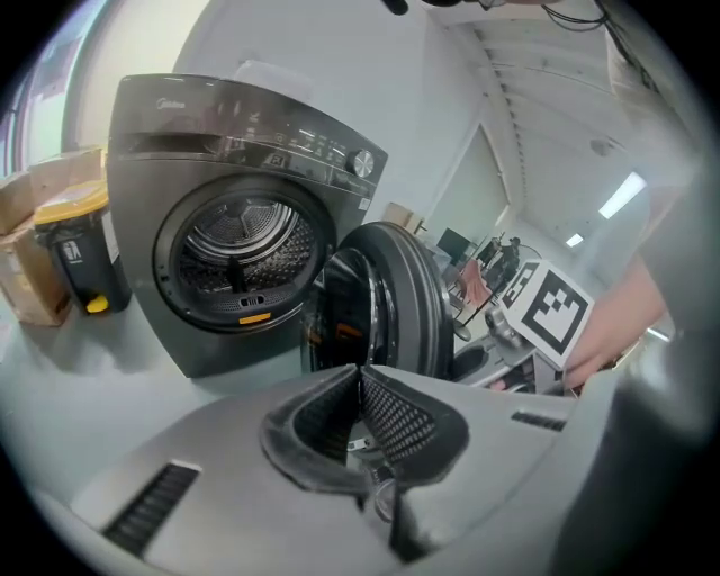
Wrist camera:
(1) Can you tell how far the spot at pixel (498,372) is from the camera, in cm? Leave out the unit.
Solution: 11.7
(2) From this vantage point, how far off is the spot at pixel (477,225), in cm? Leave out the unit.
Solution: 335.4
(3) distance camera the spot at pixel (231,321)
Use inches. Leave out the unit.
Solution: 16.8
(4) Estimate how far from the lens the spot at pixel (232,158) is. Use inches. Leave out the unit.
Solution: 7.7
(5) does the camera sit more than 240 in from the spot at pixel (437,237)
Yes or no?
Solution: no
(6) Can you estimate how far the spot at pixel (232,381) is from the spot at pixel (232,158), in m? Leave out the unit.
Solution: 0.741
